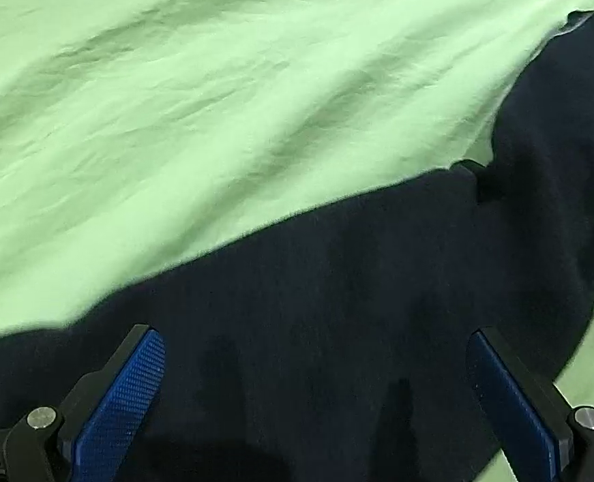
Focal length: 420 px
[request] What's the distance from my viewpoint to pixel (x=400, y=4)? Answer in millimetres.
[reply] about 218 millimetres
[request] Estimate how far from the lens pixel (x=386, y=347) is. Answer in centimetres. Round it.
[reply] about 16 centimetres
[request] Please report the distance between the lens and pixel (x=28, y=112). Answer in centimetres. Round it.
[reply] about 16 centimetres
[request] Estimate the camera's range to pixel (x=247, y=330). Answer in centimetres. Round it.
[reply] about 15 centimetres
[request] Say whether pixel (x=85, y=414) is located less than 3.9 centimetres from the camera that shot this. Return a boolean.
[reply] false
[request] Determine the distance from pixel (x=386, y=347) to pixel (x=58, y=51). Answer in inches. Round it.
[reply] about 8 inches
